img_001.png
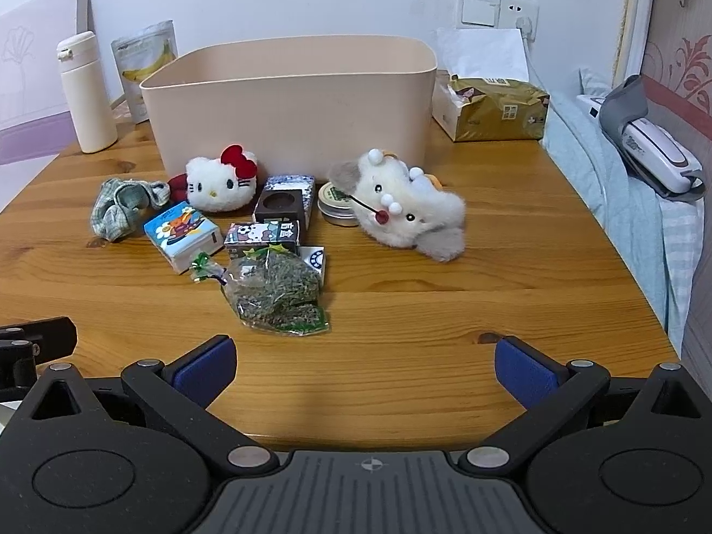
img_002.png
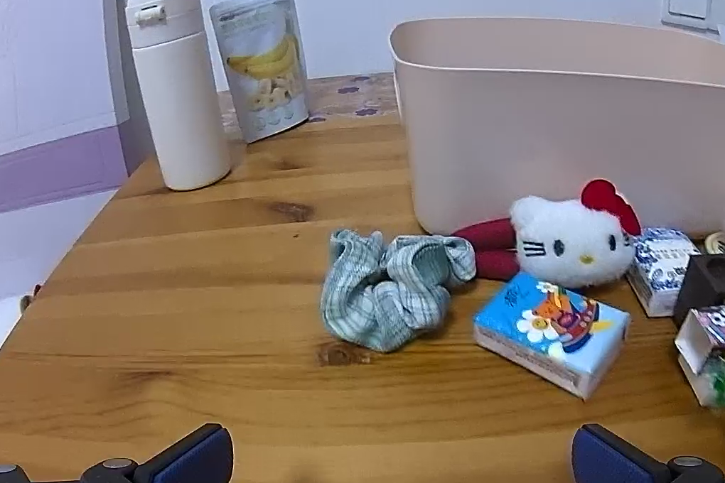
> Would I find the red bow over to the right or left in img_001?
Left.
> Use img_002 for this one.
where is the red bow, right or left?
Right.
